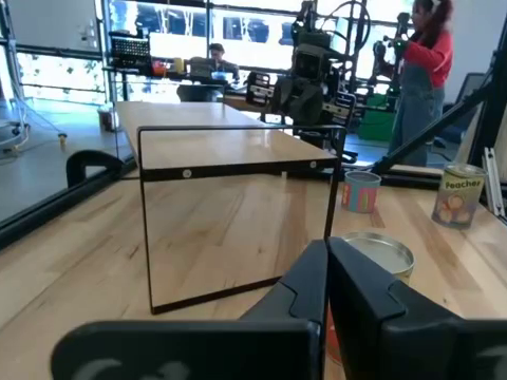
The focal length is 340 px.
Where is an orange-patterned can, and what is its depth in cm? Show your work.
Pixel: (463, 181)
Endpoints: (450, 226), (467, 165)
Apparent span = √((467 − 450)² + (226 − 165)²) = 63 px
Real span ≈ 10.7 cm
Distance = focal length × real span ÷ apparent span = 340 × 10.7 ÷ 63 = 57.7 cm
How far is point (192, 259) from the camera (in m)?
0.425
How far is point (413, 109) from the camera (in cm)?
198.8
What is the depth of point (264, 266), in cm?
42.6
